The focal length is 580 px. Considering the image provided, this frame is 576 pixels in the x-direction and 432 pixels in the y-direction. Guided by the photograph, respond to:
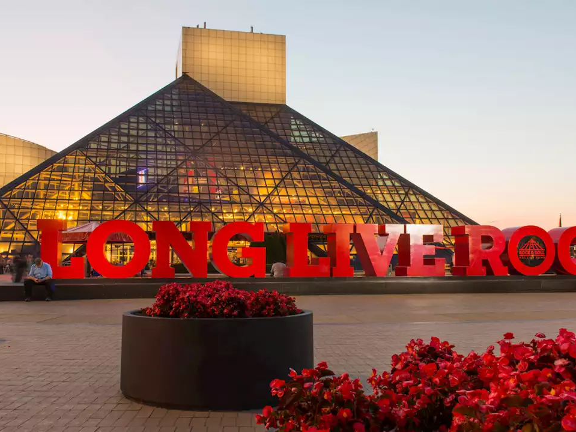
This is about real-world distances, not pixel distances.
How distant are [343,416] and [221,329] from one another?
3.25 metres

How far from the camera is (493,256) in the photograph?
22.1m

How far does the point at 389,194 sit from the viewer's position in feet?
149

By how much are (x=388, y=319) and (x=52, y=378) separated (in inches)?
305

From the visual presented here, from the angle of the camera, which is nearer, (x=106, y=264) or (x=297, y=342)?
(x=297, y=342)

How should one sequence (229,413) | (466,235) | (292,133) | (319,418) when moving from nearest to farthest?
(319,418) → (229,413) → (466,235) → (292,133)

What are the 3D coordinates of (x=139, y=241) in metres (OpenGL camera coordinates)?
(-4.82, -0.83, -18.70)

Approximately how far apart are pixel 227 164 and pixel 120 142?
8.42 m

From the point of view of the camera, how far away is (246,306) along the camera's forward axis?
5569mm

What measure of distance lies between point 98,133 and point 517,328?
3989 cm

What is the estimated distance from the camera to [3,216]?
36.5 meters

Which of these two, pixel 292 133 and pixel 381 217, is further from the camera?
pixel 292 133

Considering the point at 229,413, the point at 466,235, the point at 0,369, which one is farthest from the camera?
the point at 466,235

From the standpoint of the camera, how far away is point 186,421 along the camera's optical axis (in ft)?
16.5

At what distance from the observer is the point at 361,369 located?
22.8ft

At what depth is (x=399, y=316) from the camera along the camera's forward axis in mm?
13255

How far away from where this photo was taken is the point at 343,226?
2135cm

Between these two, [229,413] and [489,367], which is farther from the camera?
[229,413]

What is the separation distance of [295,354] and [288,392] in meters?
3.18

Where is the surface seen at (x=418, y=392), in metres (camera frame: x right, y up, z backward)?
(0.52, -0.70, -2.32)

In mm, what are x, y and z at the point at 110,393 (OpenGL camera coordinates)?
(-1863, -1856, -6050)

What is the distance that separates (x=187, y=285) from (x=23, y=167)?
200 feet

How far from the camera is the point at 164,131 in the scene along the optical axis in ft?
153
